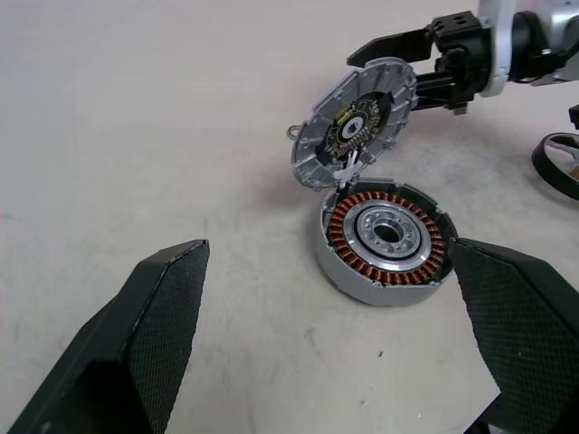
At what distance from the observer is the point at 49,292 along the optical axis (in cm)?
20.7

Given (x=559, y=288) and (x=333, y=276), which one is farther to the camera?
(x=333, y=276)

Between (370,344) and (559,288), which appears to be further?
(370,344)

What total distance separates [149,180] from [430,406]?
0.776ft

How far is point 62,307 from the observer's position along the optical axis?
20.2 cm

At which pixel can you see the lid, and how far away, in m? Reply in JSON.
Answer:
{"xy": [355, 122], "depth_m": 0.198}

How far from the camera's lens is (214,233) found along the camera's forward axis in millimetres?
246

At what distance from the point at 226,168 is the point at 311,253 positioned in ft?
0.329

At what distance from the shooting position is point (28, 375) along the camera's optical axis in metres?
0.179

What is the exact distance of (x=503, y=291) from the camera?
7.9 centimetres

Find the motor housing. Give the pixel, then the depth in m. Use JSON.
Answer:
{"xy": [387, 240], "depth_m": 0.237}

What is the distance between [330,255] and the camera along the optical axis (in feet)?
0.702

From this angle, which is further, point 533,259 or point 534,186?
point 534,186

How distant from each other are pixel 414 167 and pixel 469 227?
0.231ft

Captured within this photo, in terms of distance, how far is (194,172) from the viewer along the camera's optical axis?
10.99 inches

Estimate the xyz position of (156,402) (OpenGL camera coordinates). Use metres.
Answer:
(-0.025, -0.034, -0.067)

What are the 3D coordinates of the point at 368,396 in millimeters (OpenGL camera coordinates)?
(42, -93, -188)

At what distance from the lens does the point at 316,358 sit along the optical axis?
0.199 meters

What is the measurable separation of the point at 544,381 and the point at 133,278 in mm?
82
